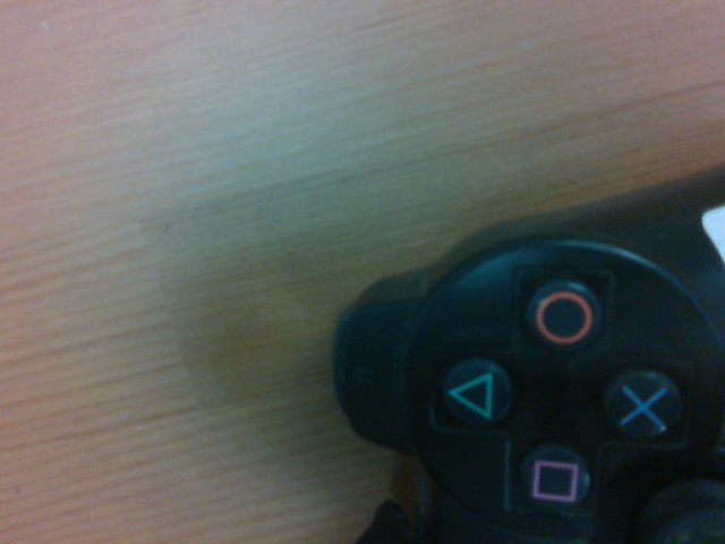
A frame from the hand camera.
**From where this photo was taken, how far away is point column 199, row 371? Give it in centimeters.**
It's 14.1 centimeters away.

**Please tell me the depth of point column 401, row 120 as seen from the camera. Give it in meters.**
Around 0.128 meters.

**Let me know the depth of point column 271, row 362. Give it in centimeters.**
That's 14.0 centimeters.

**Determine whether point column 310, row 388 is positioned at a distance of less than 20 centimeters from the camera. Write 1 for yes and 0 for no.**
1

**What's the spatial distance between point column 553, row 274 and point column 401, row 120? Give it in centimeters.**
Somewhere around 4.6 centimeters.

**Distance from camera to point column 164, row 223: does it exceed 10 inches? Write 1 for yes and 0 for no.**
0

